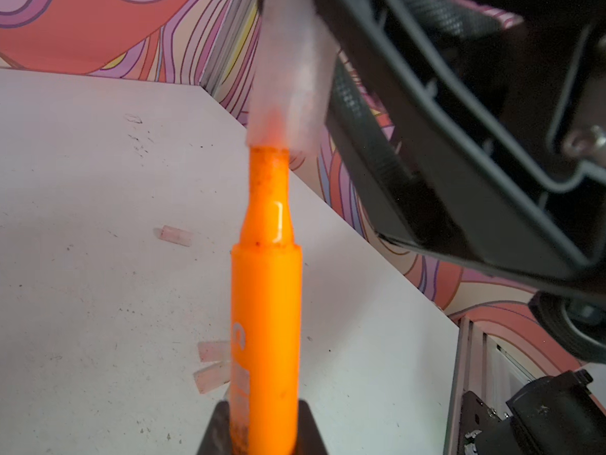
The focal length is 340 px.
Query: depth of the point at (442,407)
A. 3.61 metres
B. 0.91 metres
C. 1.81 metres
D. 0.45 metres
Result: D.
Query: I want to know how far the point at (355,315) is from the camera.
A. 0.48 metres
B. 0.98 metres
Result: A.
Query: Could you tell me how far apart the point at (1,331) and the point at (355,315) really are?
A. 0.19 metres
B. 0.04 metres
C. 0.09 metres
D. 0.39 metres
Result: D.
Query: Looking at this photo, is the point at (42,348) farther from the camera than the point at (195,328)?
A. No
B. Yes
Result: A.
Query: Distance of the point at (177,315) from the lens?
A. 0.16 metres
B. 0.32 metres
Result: B.
